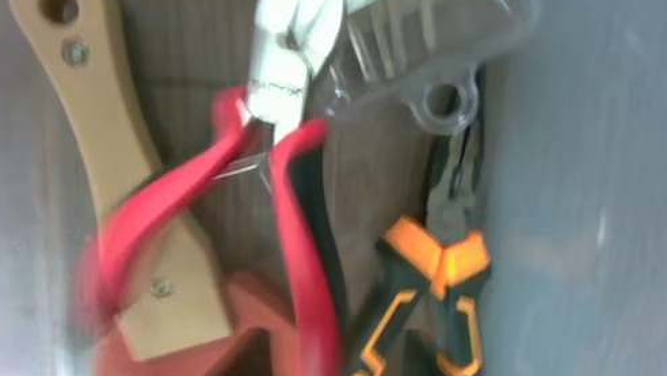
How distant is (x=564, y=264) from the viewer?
18.7 cm

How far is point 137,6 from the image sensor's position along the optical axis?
14.9cm

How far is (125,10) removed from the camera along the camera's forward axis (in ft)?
0.488

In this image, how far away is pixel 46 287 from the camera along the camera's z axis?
0.162 meters

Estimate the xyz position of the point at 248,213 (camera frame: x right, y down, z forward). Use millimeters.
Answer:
(-30, 9, 156)

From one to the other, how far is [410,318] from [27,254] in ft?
0.482

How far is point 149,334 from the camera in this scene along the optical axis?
0.143m

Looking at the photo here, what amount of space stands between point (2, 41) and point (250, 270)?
0.114 meters

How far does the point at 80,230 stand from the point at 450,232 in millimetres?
138

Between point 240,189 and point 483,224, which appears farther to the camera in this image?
point 483,224

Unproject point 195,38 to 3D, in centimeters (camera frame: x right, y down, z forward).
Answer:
(-4.8, -5.2, 15.3)

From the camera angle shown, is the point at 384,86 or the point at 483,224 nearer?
the point at 384,86

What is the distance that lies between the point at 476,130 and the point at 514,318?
85 mm

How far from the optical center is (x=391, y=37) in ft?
0.449

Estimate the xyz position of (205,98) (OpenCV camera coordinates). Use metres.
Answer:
(-0.046, -0.032, 0.157)

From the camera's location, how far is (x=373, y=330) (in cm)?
16.1

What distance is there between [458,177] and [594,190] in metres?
0.064

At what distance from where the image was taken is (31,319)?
6.44 inches

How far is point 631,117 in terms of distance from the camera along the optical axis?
0.178 m

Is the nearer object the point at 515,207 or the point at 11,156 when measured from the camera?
the point at 11,156

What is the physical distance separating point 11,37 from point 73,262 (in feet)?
0.266
